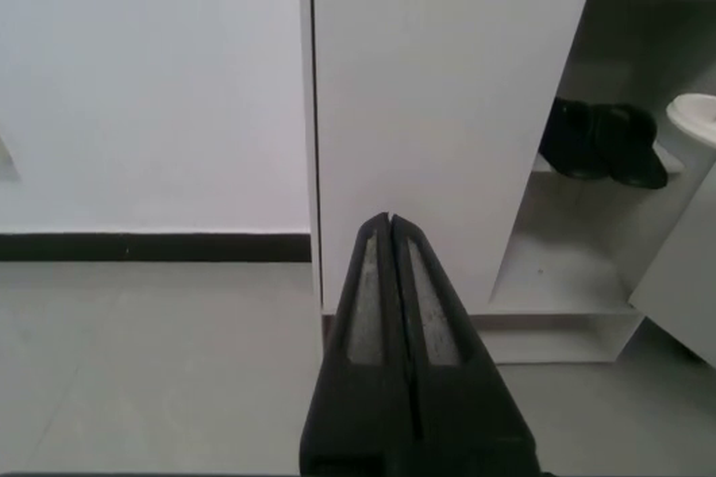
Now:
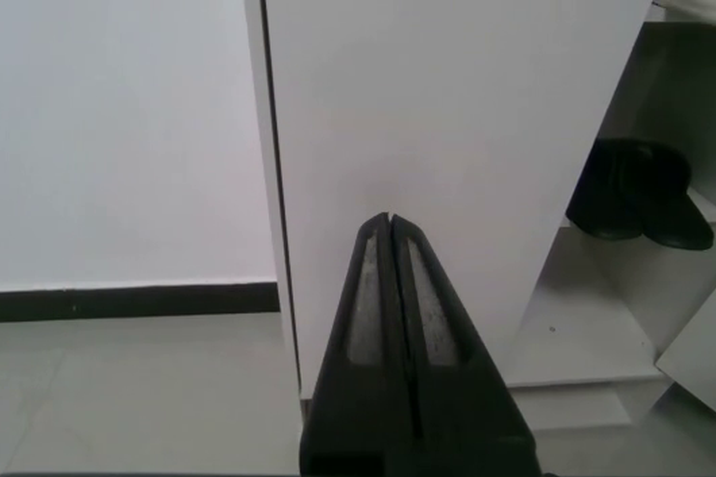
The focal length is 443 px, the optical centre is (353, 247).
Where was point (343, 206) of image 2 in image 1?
[368, 132]
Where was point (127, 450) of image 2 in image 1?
[176, 362]
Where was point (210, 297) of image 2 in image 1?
[244, 245]
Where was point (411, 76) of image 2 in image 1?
[420, 29]
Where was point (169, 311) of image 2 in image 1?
[209, 256]
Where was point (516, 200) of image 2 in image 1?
[501, 133]
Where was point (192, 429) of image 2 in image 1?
[230, 348]
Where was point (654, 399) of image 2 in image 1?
[629, 333]
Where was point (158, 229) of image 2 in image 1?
[205, 180]
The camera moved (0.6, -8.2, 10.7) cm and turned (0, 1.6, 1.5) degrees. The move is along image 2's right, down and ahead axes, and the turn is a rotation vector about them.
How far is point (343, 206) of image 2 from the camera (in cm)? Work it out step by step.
Match in image 1: (368, 132)
Lens distortion: small
With the camera's turn undone = (368, 132) rotated by (0, -1.6, -1.5) degrees = (353, 132)
Parallax in y = 132 - 206 = -74 px
Pixels from centre = 132 - 247 = -115 px
Depth = (focal length · move down - pixels from centre · move ahead) / parallax = (443 · (-8.2) - (-115) · 10.7) / (-74) = (-3632.6 - (-1230.5)) / (-74) = -2402.1 / (-74) = 32.5 cm
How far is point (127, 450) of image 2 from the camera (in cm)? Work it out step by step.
Match in image 1: (176, 362)
Lens distortion: small
With the camera's turn undone = (176, 362) rotated by (0, -1.6, -1.5) degrees = (165, 368)
Parallax in y = 368 - 450 = -82 px
Pixels from centre = 368 - 247 = 121 px
Depth = (focal length · move down - pixels from centre · move ahead) / parallax = (443 · (-8.2) - 121 · 10.7) / (-82) = (-3632.6 - 1294.7) / (-82) = -4927.3 / (-82) = 60.1 cm
